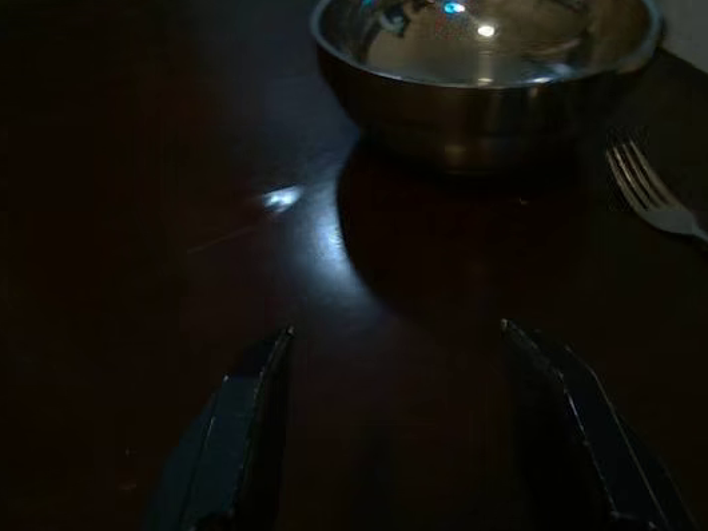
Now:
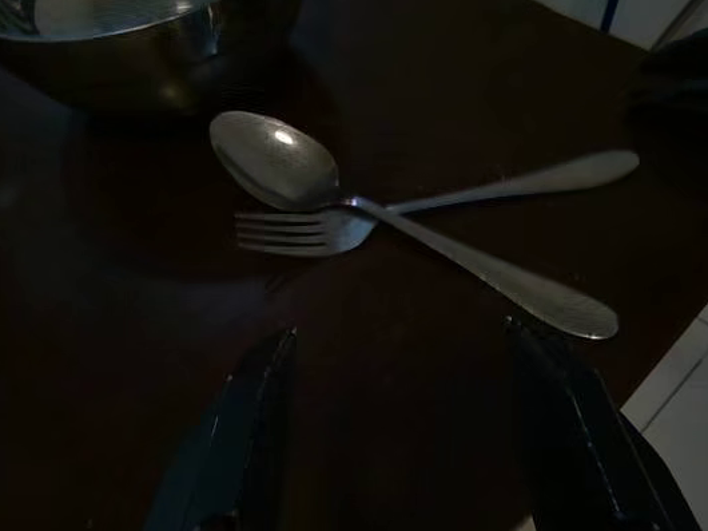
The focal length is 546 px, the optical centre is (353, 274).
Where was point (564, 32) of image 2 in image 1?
out of view
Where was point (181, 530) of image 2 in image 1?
on the gripper
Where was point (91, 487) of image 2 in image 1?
[312, 486]
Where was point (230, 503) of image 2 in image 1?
on the gripper
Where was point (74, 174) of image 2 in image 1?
[351, 193]
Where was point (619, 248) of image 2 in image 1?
out of view
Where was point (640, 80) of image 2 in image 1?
out of view
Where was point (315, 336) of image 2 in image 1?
hidden
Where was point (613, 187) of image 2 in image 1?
out of view
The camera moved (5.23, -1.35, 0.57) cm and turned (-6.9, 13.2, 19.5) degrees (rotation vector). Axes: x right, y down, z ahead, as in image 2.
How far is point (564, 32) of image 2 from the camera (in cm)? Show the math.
In image 1: out of view, so can't triangulate
Depth ≈ 29.0 cm
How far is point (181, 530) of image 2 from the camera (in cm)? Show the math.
In image 1: it moves with the camera, so can't triangulate
Depth ≈ 6.3 cm
